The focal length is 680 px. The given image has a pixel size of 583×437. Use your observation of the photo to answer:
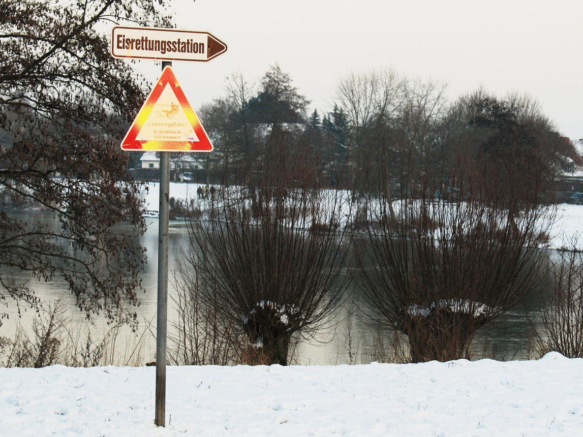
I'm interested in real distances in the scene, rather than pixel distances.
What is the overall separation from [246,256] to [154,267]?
47.6 ft

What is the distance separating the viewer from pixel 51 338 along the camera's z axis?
519 inches

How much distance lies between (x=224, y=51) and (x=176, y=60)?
0.36 m

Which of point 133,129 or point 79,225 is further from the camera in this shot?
point 79,225

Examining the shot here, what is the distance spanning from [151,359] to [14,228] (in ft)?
12.3

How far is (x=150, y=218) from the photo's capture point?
55215 millimetres

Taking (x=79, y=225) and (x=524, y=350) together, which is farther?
(x=524, y=350)

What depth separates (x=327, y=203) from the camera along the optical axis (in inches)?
511

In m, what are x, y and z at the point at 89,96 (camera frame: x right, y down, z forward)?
(-3.66, -2.23, 12.49)

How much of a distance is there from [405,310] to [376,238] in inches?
63.9

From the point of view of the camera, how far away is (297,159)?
12.9m

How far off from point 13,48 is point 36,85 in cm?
70

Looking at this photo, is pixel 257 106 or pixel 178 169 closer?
pixel 257 106

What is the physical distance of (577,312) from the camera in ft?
41.9

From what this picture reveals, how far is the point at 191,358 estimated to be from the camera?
41.2 ft

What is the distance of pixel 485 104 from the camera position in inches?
1742

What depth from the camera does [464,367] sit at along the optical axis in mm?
7396

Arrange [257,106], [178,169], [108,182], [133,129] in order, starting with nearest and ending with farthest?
[133,129], [108,182], [257,106], [178,169]

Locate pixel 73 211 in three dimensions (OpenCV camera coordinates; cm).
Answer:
(-390, -13, 1240)

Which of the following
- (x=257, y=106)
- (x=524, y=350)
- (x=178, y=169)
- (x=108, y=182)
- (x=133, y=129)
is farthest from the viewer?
(x=178, y=169)

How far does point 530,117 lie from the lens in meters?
57.8

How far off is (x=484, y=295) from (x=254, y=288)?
4531mm

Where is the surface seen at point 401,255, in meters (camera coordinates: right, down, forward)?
(2.22, 0.74, 13.56)
